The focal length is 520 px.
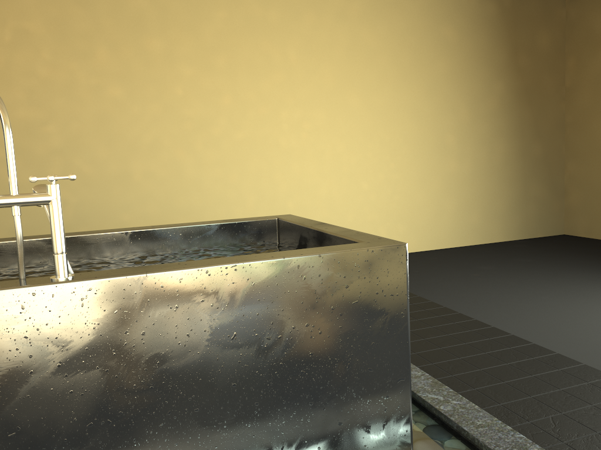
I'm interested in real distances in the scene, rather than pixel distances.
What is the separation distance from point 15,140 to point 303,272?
11.8 ft

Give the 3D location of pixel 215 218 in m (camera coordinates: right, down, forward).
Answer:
(-0.77, 0.02, 4.70)

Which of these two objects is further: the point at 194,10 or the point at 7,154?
the point at 194,10

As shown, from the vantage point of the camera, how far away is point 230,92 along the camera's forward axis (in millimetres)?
4656

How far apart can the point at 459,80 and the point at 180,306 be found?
489cm

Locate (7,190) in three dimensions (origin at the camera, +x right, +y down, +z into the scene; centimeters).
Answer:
(-232, -21, 412)

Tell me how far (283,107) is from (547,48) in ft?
10.5

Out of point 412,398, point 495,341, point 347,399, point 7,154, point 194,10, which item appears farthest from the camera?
point 194,10

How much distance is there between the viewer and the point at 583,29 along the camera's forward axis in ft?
18.5

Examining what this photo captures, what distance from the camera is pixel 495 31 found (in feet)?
18.2

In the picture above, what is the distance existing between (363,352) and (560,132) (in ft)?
17.9

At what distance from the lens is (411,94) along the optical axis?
527 cm

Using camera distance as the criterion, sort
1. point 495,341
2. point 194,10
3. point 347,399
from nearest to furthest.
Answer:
1. point 347,399
2. point 495,341
3. point 194,10

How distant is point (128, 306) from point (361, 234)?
791 mm

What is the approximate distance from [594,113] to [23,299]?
5.97 meters

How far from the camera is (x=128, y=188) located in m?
4.43

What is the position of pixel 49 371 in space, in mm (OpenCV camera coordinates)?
(-584, 360, 1212)

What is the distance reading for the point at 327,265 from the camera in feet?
4.69

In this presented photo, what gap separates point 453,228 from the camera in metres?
5.58

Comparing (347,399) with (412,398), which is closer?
(347,399)

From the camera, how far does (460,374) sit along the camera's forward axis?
2.37m

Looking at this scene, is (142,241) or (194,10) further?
(194,10)

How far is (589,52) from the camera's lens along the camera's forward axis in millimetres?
5604
